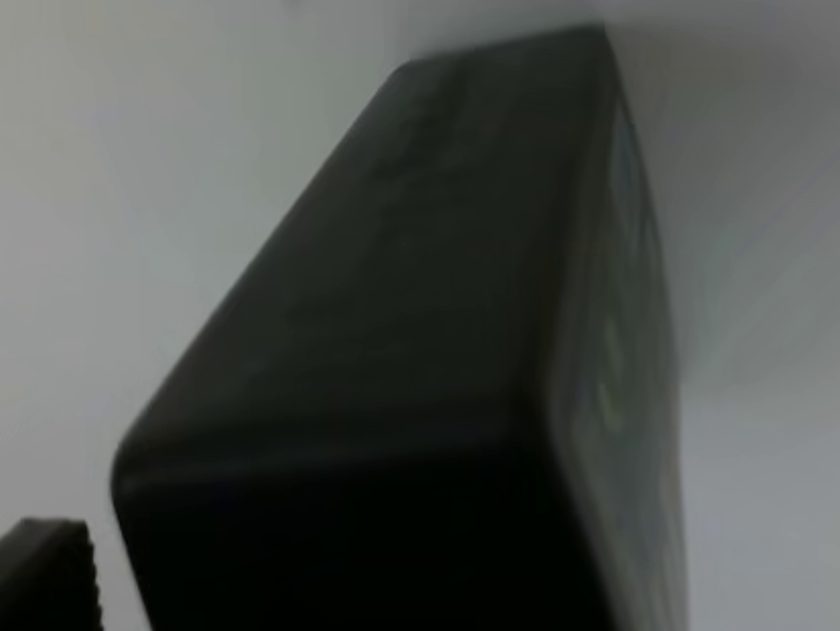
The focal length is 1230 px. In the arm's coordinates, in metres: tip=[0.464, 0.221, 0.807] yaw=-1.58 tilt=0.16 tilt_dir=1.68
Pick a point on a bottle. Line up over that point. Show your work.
Bottle: pixel (437, 384)
Spot straight below the gripper: (576, 229)
Offset right in the picture ≈ -0.002 m
Offset up in the picture ≈ 0.033 m, ignoring height (the point only appears below the landing spot because of the viewpoint)
Picture right, in the arm's axes = (cos(yaw), sin(yaw)) = (cos(-1.58), sin(-1.58)) = (-0.009, -1.000)
Picture up, in the arm's axes = (-sin(yaw), cos(yaw)) = (1.000, -0.009)
Move = offset right · picture right + offset up · picture up = -0.002 · (-0.009, -1.000) + 0.033 · (1.000, -0.009) = (0.033, 0.002) m
Target = tip + move = (0.464, 0.221) + (0.033, 0.002) = (0.497, 0.223) m
Distance to move = √(0.033² + 0.002²) = 0.033 m
Lined up before moving (within 0.02 m)? 0.033 ≥ 0.02, so no
